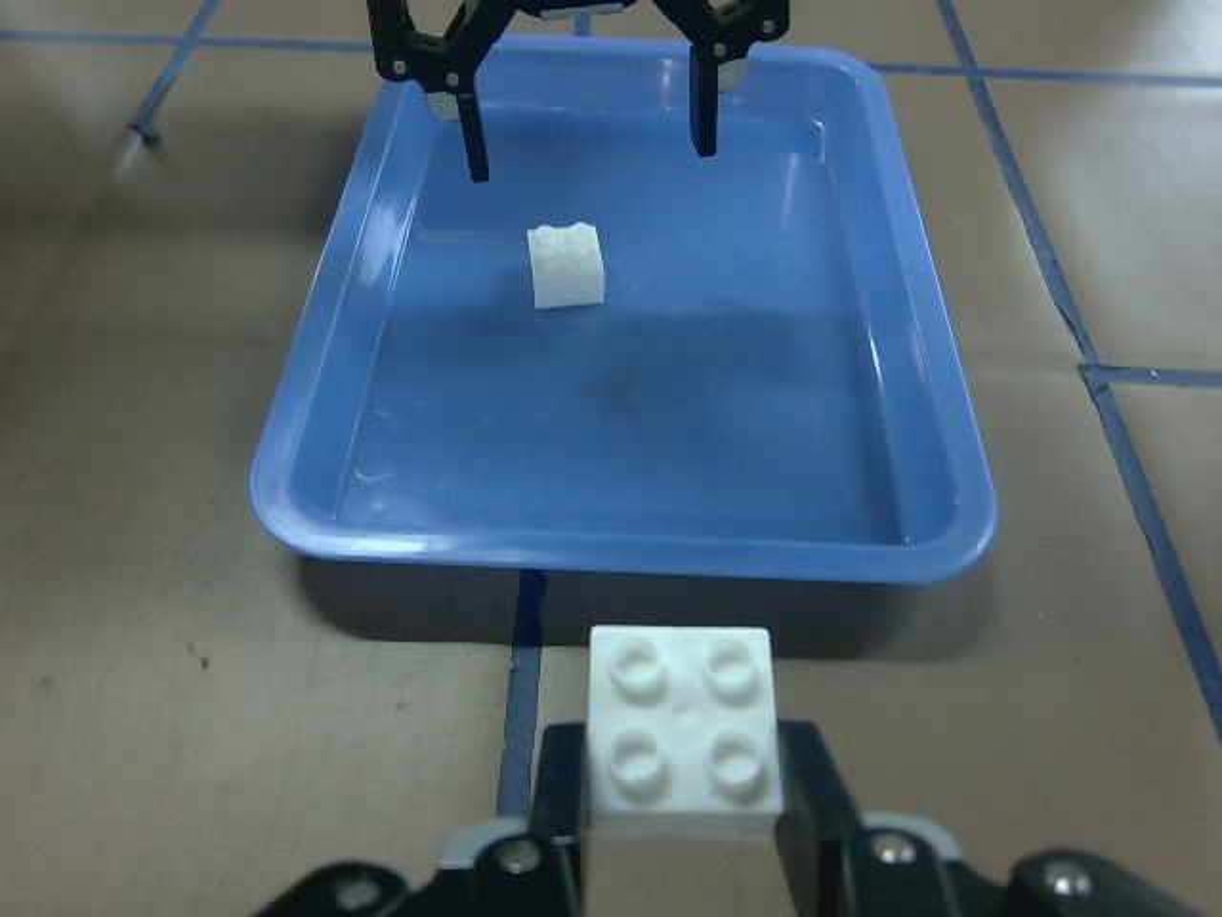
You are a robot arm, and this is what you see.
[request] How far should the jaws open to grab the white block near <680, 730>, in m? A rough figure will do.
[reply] 0.03 m
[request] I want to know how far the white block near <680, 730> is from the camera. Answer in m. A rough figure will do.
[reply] 0.15 m
